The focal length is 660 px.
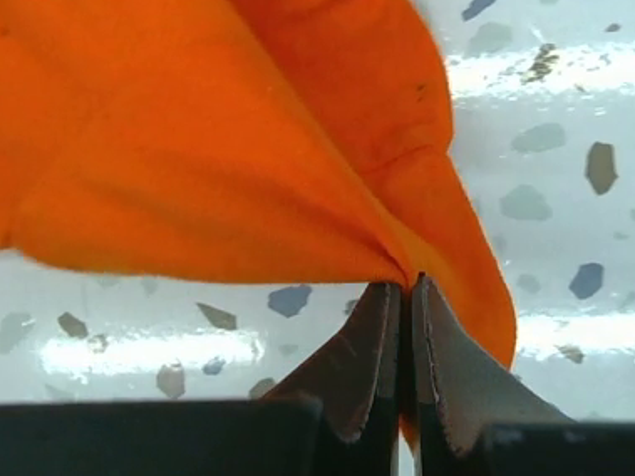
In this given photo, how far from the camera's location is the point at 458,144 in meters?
0.256

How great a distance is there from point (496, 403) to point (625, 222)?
0.200 meters

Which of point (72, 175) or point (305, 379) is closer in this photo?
point (305, 379)

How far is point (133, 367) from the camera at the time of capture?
289 millimetres

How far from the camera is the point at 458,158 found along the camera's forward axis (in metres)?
0.257

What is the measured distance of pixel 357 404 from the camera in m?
0.079

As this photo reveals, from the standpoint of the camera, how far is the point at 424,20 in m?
0.253

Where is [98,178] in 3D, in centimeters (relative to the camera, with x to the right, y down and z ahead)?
(-8.1, -2.3, 26.1)

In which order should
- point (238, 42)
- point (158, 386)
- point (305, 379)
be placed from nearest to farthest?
point (305, 379) < point (238, 42) < point (158, 386)

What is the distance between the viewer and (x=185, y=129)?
0.785ft

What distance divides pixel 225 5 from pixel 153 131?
0.052 m

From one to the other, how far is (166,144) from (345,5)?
3.26 inches

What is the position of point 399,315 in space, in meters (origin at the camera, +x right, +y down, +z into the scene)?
(0.015, 0.014, 0.119)

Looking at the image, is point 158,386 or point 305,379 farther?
point 158,386

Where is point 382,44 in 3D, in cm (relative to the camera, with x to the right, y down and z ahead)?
(2.5, -7.3, 24.6)

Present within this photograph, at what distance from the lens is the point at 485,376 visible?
87 millimetres

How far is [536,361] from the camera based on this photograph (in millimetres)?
261

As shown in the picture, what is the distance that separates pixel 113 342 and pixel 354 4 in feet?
0.555

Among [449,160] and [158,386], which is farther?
[158,386]

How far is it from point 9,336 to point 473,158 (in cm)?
20.7

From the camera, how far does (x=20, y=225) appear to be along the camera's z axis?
0.913ft

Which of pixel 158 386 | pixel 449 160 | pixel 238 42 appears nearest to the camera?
pixel 238 42
